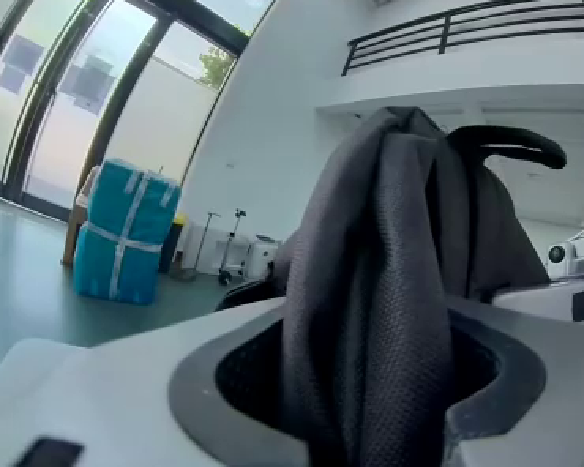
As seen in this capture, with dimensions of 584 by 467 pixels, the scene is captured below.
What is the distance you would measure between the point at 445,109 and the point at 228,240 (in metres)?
2.67

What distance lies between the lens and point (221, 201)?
261.9cm

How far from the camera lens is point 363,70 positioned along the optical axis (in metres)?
2.46

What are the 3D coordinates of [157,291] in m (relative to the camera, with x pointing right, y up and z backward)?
(-1.065, -0.477, -1.884)

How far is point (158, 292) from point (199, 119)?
175.8cm

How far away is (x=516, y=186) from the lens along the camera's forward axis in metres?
2.75

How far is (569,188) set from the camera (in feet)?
6.51

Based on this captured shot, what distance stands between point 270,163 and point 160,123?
1.27 m

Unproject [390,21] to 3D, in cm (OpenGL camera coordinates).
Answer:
(122.7, 291.3, -223.5)

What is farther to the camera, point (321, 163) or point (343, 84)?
point (321, 163)

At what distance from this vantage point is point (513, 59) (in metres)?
0.95

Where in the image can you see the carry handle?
(512, 150)

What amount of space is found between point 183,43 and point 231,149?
127.6cm

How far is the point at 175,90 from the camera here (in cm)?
218.0

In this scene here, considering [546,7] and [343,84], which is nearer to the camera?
[546,7]

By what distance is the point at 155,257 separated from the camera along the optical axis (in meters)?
1.62

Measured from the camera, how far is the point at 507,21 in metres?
1.03

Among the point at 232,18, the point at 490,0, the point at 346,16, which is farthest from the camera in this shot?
the point at 346,16
